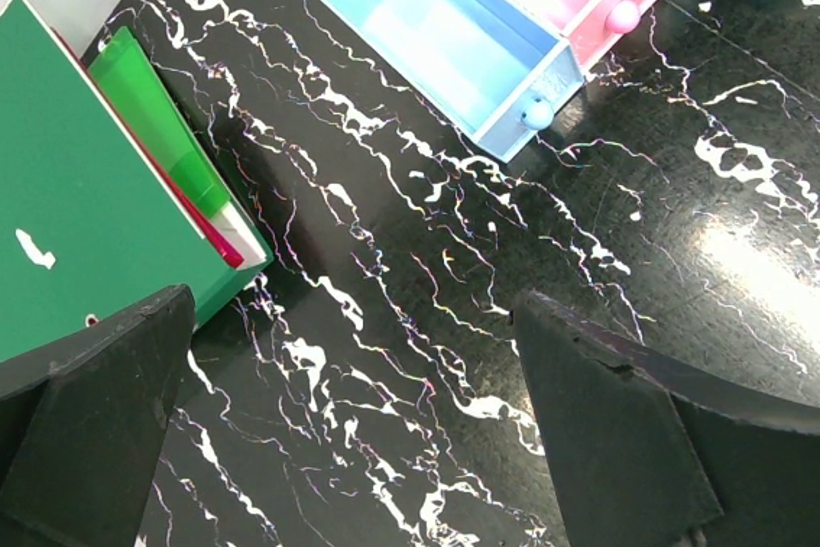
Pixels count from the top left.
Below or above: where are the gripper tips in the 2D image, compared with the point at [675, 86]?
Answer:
below
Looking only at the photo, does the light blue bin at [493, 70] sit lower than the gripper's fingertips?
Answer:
no
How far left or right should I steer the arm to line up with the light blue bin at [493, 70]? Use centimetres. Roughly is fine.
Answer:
9 centimetres to the right
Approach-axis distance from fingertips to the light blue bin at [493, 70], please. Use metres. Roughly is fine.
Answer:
0.26 metres
